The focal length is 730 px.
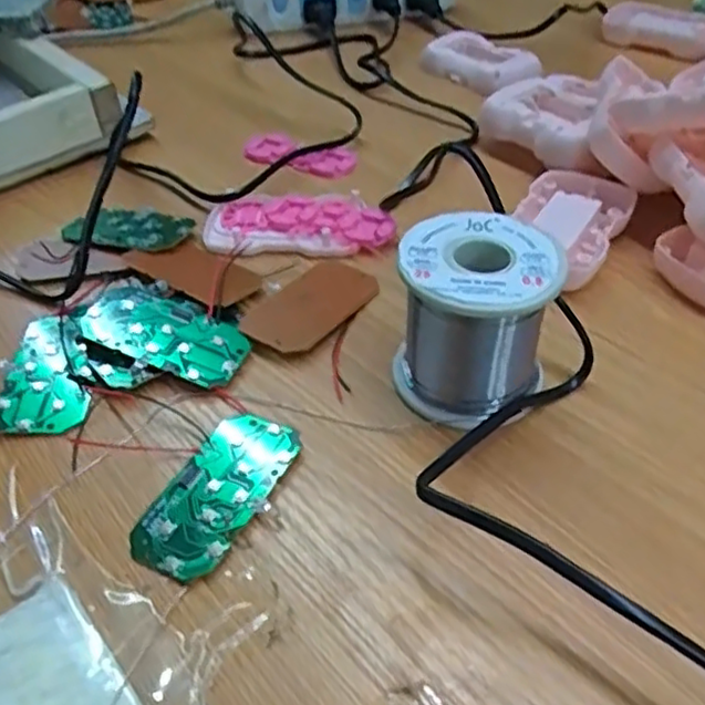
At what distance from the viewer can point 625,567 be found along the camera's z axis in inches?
9.64

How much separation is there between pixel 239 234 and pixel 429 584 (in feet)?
0.750

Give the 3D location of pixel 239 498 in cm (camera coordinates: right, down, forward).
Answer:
(-4.2, 5.4, 26.8)

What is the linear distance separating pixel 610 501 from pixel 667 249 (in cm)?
15.6

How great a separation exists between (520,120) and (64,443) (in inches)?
12.47

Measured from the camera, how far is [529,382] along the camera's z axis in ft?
0.986

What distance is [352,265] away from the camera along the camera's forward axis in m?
0.383

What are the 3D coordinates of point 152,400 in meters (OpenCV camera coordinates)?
(-0.086, 0.021, 0.312)

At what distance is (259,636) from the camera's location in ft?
0.763

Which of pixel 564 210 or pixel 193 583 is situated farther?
pixel 564 210

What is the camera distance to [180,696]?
21.6 cm

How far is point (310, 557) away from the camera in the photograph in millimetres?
252

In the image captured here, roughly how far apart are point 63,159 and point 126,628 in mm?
340

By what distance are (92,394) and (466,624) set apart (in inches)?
7.22

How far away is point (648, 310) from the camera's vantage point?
13.97 inches

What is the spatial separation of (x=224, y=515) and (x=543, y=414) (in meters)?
0.135

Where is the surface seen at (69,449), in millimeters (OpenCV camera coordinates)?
(-116, 40, 295)

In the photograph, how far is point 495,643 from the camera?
8.97 inches

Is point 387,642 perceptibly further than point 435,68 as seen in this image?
No

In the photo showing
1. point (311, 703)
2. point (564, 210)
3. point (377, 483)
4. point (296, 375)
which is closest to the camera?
point (311, 703)

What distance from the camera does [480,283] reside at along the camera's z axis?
0.265 m

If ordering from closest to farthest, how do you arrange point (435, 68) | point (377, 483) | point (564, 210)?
point (377, 483) < point (564, 210) < point (435, 68)

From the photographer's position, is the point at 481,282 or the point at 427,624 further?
the point at 481,282
